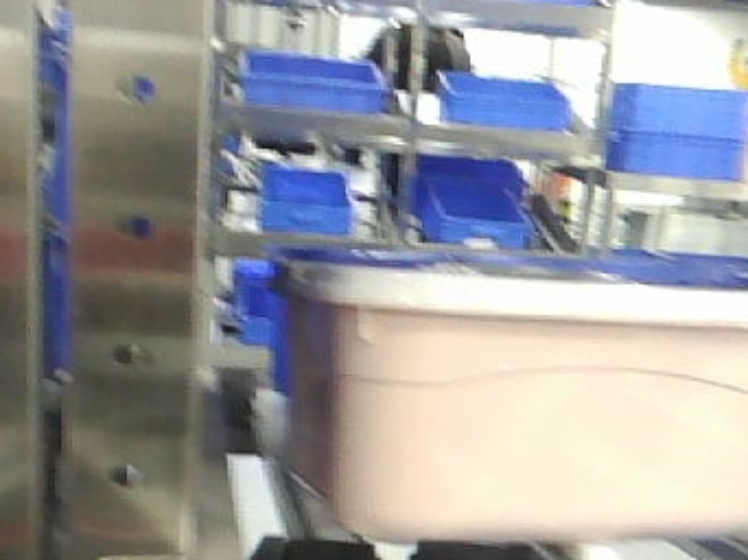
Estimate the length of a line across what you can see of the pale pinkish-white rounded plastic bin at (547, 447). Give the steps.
True size: about 14.7 cm
Edges: (542, 539), (557, 281)
Apparent size = sqrt((557 - 542)^2 + (539 - 281)^2) = 258 px
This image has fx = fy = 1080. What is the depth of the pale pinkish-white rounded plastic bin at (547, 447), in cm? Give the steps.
Distance from the camera = focal length * true size / apparent size = 1080 * 14.7 / 258 = 61.5 cm
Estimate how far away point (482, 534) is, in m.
0.593
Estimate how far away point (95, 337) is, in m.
0.415
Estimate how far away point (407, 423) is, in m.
0.581
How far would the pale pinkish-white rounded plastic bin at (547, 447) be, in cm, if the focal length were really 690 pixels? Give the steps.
Distance from the camera = focal length * true size / apparent size = 690 * 14.7 / 258 = 39.3 cm
